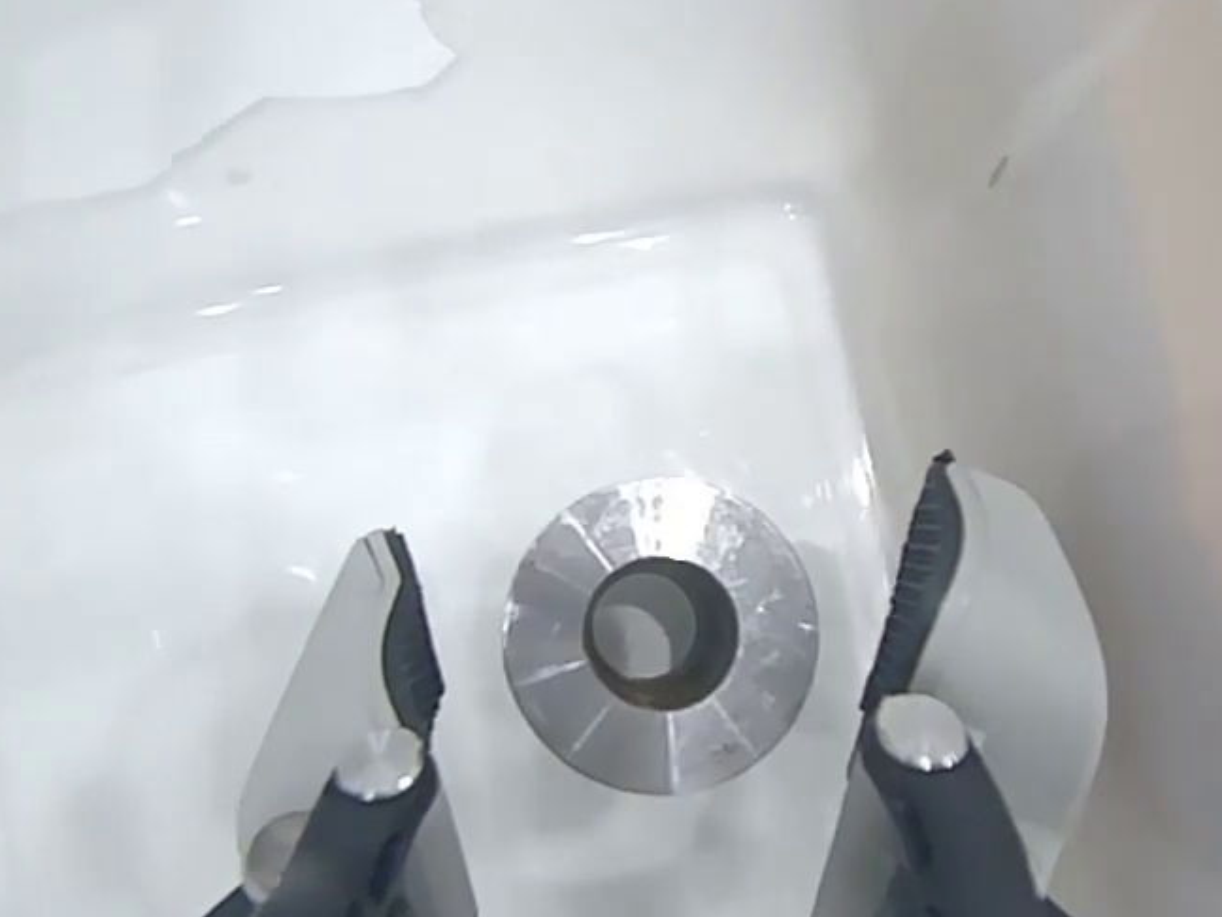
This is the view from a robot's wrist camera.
The flat metal disc at x=738, y=706 width?
approximately 0.039 m
How far away does the flat metal disc at x=738, y=706 sit from the point where this was shot?
approximately 0.107 m
